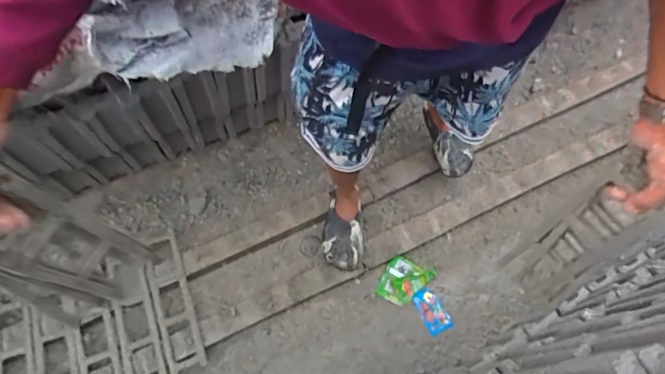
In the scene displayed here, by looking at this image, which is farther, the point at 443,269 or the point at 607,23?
the point at 607,23

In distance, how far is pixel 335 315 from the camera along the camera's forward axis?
4.012 ft

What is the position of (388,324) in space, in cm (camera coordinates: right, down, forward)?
(15.8, 38.6, 123.1)

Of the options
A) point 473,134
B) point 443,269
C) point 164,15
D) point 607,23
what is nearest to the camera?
point 164,15

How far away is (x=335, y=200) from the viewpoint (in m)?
1.292

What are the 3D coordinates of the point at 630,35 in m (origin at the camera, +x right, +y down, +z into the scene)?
(1.222, -0.620, 1.790)

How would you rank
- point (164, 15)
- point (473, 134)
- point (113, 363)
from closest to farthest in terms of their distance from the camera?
point (164, 15) → point (473, 134) → point (113, 363)

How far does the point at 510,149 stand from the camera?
58.40 inches

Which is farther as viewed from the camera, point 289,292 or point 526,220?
point 526,220

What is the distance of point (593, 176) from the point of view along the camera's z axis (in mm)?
1499

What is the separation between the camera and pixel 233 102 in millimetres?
1183

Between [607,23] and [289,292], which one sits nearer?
[289,292]

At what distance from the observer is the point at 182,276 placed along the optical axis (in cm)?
119.2

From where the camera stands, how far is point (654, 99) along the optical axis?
48.5cm

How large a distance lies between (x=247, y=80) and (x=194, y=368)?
2.451ft

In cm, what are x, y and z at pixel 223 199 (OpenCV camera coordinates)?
(-33.6, 3.9, 134.4)

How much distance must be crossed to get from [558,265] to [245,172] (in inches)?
37.26

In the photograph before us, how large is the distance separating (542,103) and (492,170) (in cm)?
31.3

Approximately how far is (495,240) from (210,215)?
0.882 meters

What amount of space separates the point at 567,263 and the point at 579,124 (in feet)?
3.414

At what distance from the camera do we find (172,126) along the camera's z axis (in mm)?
1146

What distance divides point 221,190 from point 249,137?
8.17 inches

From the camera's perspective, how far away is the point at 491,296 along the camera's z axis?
1286 millimetres
